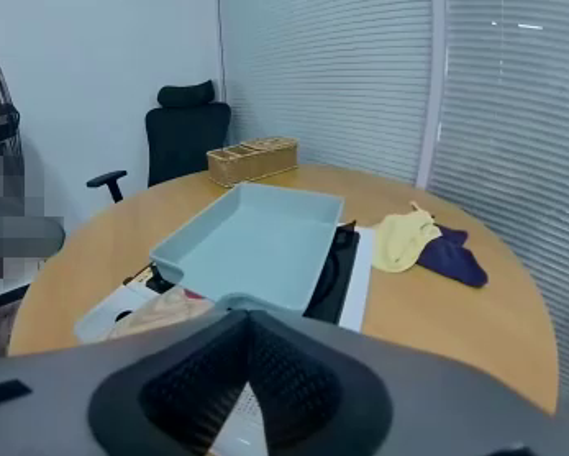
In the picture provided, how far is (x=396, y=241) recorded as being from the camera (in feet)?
1.40

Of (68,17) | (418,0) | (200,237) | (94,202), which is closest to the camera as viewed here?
(200,237)

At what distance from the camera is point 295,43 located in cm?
75.2

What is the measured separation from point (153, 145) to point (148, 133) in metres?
0.07

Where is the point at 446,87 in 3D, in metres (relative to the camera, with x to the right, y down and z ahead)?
(0.437, -0.343, 0.528)

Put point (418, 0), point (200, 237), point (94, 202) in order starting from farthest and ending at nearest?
point (94, 202) → point (418, 0) → point (200, 237)

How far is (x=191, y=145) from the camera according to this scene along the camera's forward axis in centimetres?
114.0

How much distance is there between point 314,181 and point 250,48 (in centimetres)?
72.3

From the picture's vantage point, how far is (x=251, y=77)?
97.6cm

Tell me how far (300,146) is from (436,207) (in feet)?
1.87

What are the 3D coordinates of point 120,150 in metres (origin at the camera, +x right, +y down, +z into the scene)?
(-0.825, -0.369, 1.042)

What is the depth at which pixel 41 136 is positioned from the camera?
763mm

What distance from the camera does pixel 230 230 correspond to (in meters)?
0.32

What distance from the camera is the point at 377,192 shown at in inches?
25.07

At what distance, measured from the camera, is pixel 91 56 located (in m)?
0.73

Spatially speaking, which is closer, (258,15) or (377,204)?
(377,204)

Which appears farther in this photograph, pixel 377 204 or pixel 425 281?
pixel 377 204

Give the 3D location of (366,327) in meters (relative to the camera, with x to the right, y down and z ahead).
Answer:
(0.106, 0.130, 0.317)

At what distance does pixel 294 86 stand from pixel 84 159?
3.440 feet

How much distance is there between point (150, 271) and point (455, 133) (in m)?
0.74

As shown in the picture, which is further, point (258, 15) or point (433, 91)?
point (258, 15)

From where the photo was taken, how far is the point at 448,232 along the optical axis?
0.46 meters

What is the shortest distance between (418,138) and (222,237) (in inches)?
24.89
